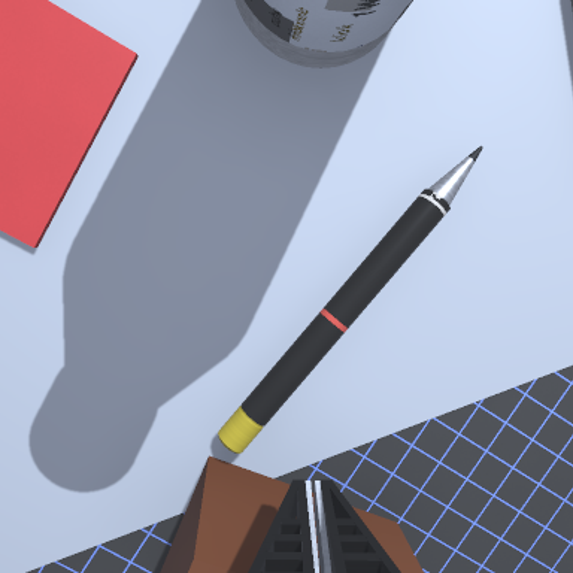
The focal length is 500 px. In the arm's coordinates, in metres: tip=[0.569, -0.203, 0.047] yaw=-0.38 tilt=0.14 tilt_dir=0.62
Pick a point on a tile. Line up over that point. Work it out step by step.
Tile: pixel (2, 105)
Spot straight below the gripper: (296, 435)
Gap right in the picture ~ -0.094 m
Gap up in the picture ~ 0.108 m
Picture right, in the arm's axes = (cos(yaw), sin(yaw)) = (cos(-0.38), sin(-0.38)) = (0.929, -0.371)
Picture up, in the arm's axes = (-sin(yaw), cos(yaw)) = (0.371, 0.929)
Move = gap right * picture right + gap up * picture up = -0.094 * (0.929, -0.371) + 0.108 * (0.371, 0.929) = (-0.047, 0.135) m
Goal = tip + move = (0.569, -0.203) + (-0.047, 0.135) = (0.522, -0.068) m
Length of the move = sqrt((-0.047)**2 + 0.135**2) = 0.143 m
Lined up before moving (within 0.02 m)? 0.143 >= 0.02, so no
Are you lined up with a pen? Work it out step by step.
Pen: pixel (343, 308)
Spot straight below the gripper: (296, 435)
Gap right in the picture ~ 0.012 m
Gap up in the picture ~ 0.047 m
Picture right, in the arm's axes = (cos(yaw), sin(yaw)) = (cos(-0.38), sin(-0.38)) = (0.929, -0.371)
Picture up, in the arm's axes = (-sin(yaw), cos(yaw)) = (0.371, 0.929)
Move = gap right * picture right + gap up * picture up = 0.012 * (0.929, -0.371) + 0.047 * (0.371, 0.929) = (0.029, 0.039) m
Goal = tip + move = (0.569, -0.203) + (0.029, 0.039) = (0.598, -0.164) m
Length of the move = sqrt(0.029**2 + 0.039**2) = 0.049 m
Lined up (within 0.02 m)? 0.049 >= 0.02, so no
